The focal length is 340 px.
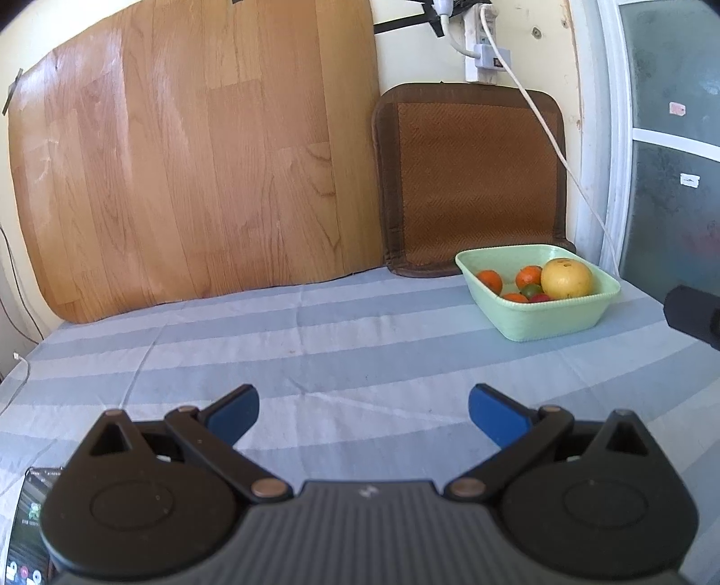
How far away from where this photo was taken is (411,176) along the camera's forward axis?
51.1cm

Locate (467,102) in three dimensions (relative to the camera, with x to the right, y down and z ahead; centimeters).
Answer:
(16.0, -33.7, 45.2)

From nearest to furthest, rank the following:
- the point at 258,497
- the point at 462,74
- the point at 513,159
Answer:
the point at 258,497 < the point at 462,74 < the point at 513,159

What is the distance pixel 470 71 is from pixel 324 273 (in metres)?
0.425

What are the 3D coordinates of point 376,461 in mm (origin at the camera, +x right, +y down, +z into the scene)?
(6, 111, 227)

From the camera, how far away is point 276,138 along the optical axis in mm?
447

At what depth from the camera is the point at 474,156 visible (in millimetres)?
506

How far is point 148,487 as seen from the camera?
51mm

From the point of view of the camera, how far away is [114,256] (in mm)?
478

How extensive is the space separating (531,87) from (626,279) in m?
0.416

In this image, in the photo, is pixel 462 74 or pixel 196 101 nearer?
pixel 196 101

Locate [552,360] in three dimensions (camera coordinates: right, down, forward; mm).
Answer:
(184, 51, 299)

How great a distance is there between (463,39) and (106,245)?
72.5 cm

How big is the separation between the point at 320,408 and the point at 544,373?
212mm

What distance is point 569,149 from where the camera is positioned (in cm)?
53.9

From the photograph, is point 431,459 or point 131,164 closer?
point 431,459

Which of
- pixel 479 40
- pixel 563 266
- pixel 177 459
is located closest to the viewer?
pixel 177 459

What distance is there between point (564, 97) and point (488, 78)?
208mm

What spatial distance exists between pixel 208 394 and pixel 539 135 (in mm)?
660

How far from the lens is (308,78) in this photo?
413 mm

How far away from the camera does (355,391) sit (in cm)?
29.7

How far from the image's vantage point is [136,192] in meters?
0.442

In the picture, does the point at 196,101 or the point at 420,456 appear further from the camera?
the point at 196,101
